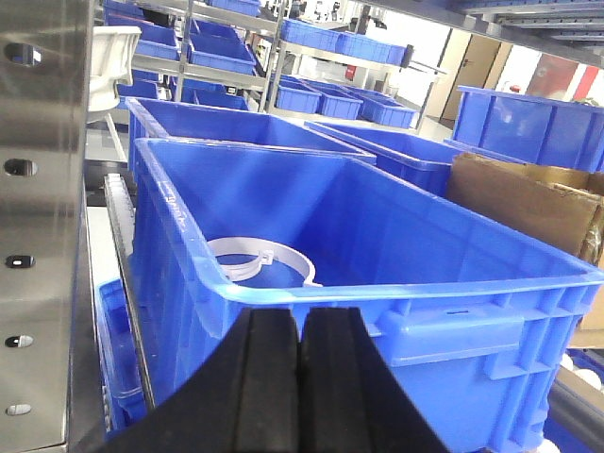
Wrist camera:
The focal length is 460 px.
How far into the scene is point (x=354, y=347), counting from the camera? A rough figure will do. 4 inches.
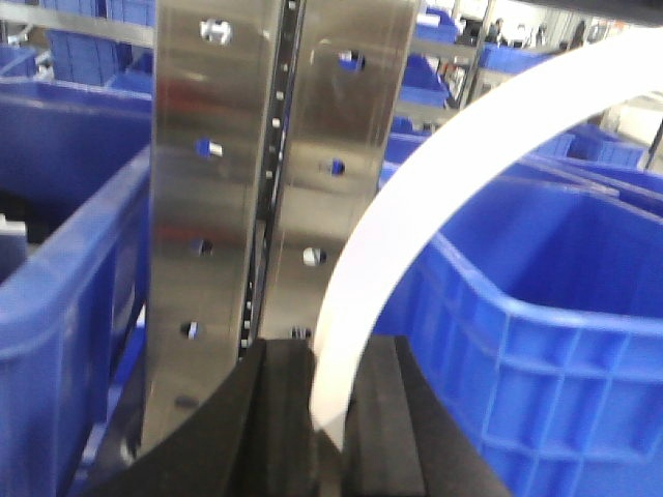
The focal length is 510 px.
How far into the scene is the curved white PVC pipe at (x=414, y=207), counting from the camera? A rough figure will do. 4 inches.
